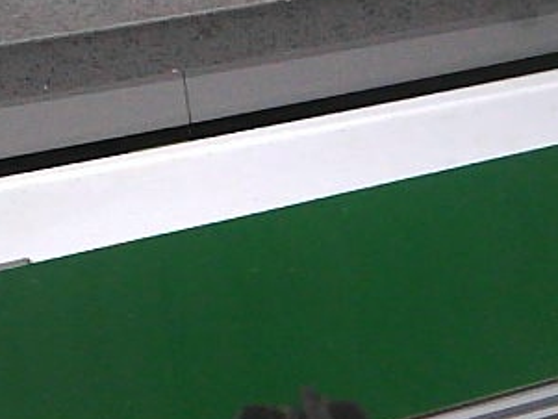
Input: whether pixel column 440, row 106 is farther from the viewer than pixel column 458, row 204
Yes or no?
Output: yes
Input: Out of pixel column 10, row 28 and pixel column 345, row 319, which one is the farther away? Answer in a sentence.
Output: Checking pixel column 10, row 28 against pixel column 345, row 319, the farther from the camera turns out to be pixel column 10, row 28.
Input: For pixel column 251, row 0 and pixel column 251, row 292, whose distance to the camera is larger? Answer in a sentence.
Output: Of pixel column 251, row 0 and pixel column 251, row 292, the camera is farther from pixel column 251, row 0.
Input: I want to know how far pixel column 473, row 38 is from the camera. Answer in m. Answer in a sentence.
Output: From the lens, pixel column 473, row 38 is about 0.659 meters away.
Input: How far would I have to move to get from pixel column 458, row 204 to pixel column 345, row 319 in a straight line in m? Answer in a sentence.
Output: The Euclidean distance from pixel column 458, row 204 to pixel column 345, row 319 measures 0.097 meters.
